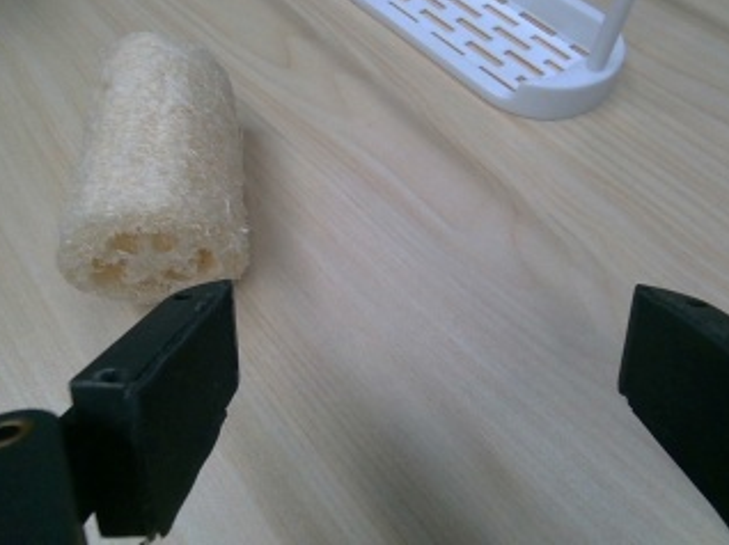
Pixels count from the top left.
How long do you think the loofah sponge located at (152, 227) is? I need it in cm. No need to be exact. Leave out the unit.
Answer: 9
